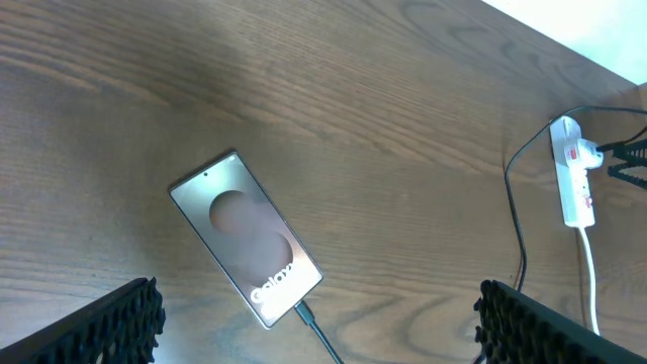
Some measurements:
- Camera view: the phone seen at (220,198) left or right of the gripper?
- left
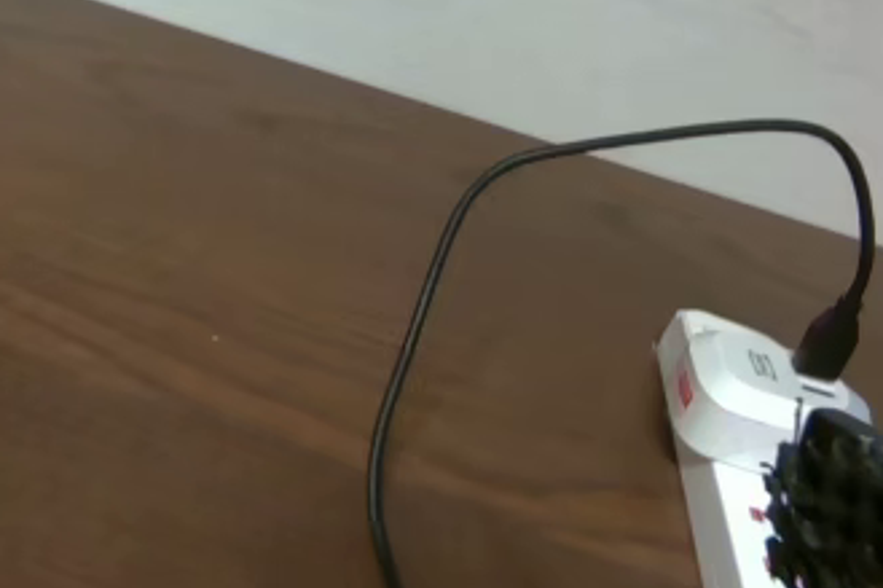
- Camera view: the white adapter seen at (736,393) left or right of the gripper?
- right
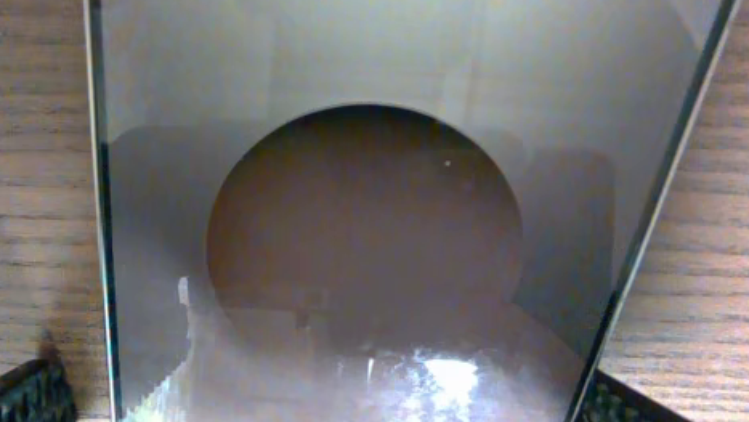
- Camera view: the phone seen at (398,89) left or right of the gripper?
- right
